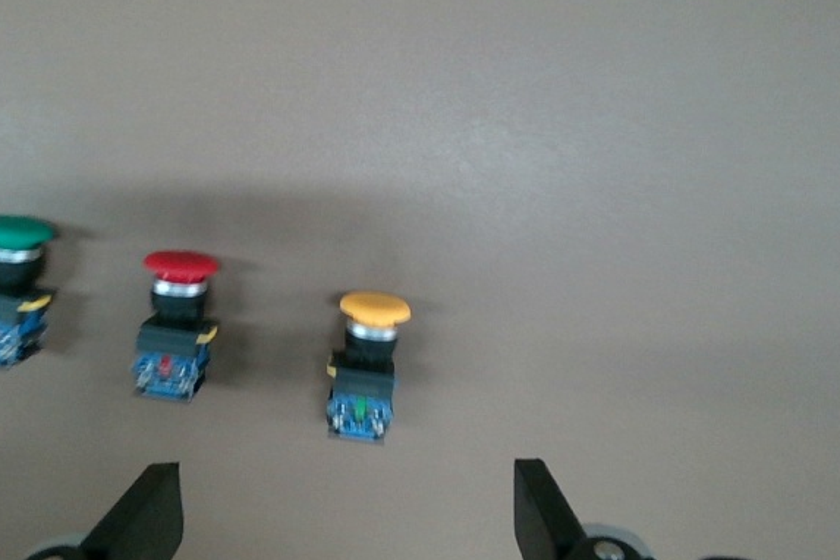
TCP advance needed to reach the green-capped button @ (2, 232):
14 cm.
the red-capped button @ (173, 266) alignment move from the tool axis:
Left 10 cm and up 4 cm.
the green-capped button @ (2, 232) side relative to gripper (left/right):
Left.
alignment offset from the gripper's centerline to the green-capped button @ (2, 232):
Left 19 cm and up 6 cm.
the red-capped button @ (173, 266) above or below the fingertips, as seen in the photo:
Above.
